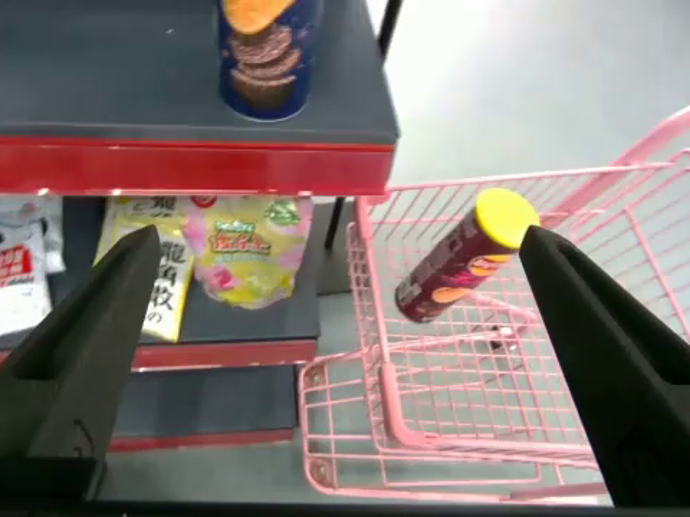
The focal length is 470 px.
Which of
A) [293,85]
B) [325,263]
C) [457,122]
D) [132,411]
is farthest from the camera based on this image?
[457,122]

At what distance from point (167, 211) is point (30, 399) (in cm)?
68.1

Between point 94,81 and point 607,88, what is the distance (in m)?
2.18

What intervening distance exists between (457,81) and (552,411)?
1254mm

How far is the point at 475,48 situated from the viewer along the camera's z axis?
2.01 metres

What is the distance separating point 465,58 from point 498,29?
0.911 ft

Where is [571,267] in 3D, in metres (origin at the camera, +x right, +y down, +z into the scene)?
(0.050, 0.002, 0.110)

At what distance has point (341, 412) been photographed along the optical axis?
42.28 inches

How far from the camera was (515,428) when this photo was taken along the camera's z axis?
1158 mm

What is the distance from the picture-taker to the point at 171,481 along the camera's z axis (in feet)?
3.39

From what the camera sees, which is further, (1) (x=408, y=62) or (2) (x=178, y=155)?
(1) (x=408, y=62)

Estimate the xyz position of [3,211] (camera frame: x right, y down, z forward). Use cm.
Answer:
(-48.9, -6.7, 64.1)

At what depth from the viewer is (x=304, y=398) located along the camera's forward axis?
1010 millimetres

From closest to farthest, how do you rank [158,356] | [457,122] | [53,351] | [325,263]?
[53,351] → [158,356] → [325,263] → [457,122]

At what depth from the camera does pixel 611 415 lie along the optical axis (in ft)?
0.30

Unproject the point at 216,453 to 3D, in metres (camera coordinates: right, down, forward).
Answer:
(-0.294, 0.446, 1.064)

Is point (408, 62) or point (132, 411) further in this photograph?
point (408, 62)

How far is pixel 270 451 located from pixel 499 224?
84.0 centimetres

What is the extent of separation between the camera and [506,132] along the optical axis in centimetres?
179.6

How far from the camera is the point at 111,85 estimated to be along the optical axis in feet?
1.03

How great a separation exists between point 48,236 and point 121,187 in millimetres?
442

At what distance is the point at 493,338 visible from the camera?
1.10m

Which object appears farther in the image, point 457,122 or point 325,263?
point 457,122
